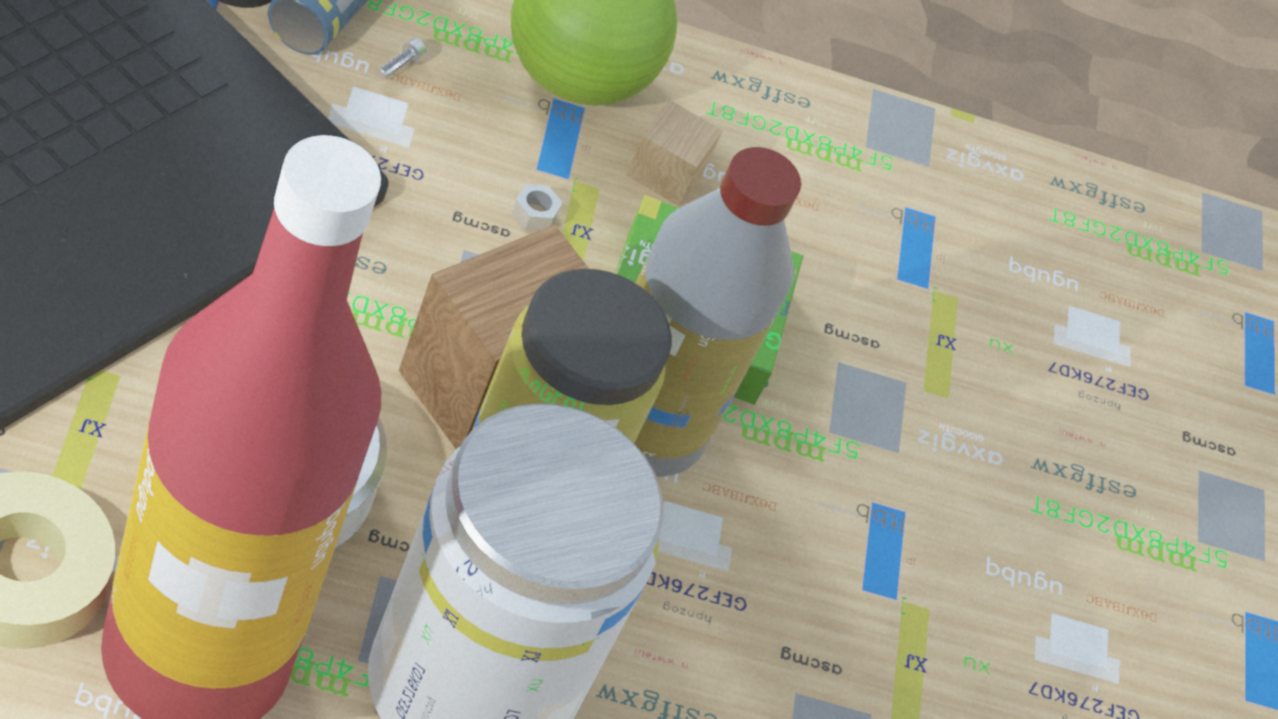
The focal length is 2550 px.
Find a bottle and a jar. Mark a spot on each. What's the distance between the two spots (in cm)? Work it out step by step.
Bottle: pixel (250, 461), depth ≈ 84.7 cm
Jar: pixel (519, 570), depth ≈ 90.2 cm
Gap across the image ≈ 9.6 cm
Depth gap = 90.2 − 84.7 = 5.5 cm
Straight-line distance = √(gap across the image² + depth gap²) = √(9.6² + 5.5²) = 11.1 cm
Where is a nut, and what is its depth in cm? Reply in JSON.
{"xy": [539, 199], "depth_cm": 120.0}
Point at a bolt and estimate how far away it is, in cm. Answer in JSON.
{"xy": [408, 54], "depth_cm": 122.6}
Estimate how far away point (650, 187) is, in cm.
122.7
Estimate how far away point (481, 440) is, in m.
0.930
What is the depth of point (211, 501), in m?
0.867
